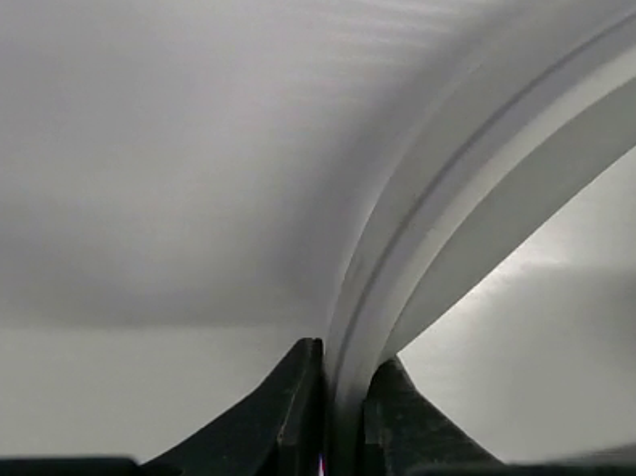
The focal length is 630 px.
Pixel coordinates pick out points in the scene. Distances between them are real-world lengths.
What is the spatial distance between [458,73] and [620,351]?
0.095 metres

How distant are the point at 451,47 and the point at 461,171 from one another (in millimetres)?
47

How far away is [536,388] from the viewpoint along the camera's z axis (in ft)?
0.566

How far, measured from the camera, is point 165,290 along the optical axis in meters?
0.147

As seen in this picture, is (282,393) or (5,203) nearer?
(282,393)

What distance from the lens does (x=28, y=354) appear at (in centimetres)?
14.9

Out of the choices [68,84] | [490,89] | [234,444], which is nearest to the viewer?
[234,444]

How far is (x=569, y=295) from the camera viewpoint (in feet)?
0.528

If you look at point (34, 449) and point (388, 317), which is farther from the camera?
point (34, 449)

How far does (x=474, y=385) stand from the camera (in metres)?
0.169

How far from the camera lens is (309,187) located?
0.463ft

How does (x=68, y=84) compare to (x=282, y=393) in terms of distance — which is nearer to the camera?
(x=282, y=393)

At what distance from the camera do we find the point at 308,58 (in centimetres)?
13.0

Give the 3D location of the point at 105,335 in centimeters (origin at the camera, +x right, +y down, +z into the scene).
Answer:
(-4.9, 2.3, 15.0)

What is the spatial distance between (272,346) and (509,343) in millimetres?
63

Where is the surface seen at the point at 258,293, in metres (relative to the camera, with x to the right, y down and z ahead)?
(-0.014, 0.013, 0.150)

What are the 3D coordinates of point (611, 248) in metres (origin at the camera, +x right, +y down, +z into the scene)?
(0.075, 0.003, 0.156)

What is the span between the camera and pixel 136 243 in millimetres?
142

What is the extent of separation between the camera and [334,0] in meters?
0.126

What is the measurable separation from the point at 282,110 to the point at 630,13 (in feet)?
0.222

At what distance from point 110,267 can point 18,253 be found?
1.9 centimetres

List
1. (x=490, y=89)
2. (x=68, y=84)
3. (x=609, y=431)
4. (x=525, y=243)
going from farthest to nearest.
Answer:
(x=609, y=431)
(x=525, y=243)
(x=68, y=84)
(x=490, y=89)

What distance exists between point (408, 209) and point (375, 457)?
0.041 meters
